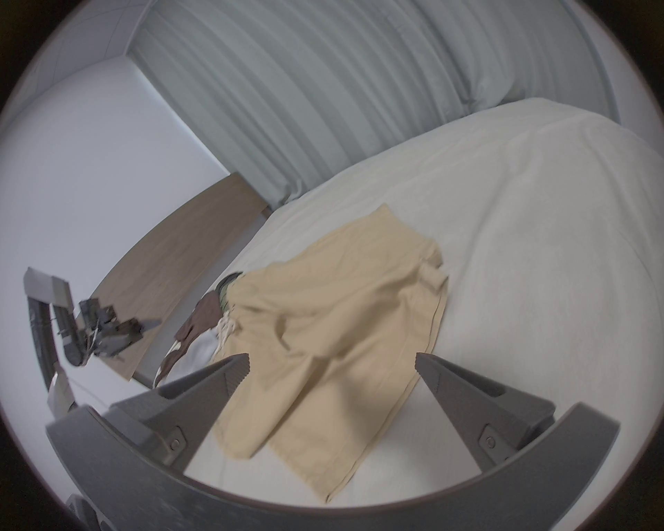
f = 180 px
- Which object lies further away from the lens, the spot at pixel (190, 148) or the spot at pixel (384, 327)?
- The spot at pixel (190, 148).
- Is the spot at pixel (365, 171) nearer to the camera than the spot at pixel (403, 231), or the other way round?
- The spot at pixel (403, 231).
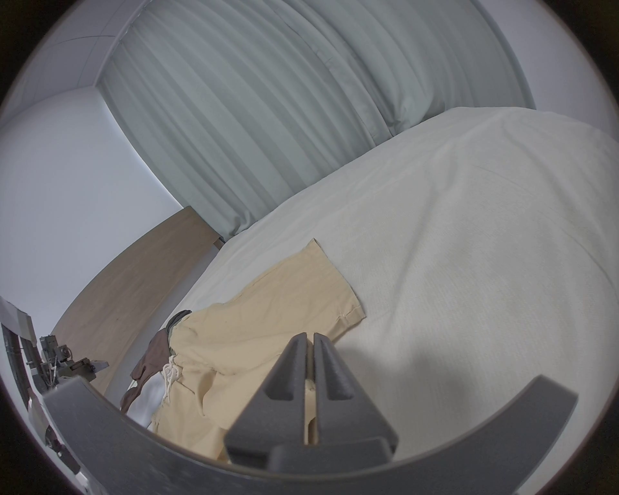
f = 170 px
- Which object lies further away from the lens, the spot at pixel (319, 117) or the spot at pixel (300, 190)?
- The spot at pixel (300, 190).
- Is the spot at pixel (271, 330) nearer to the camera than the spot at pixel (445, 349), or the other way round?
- The spot at pixel (445, 349).
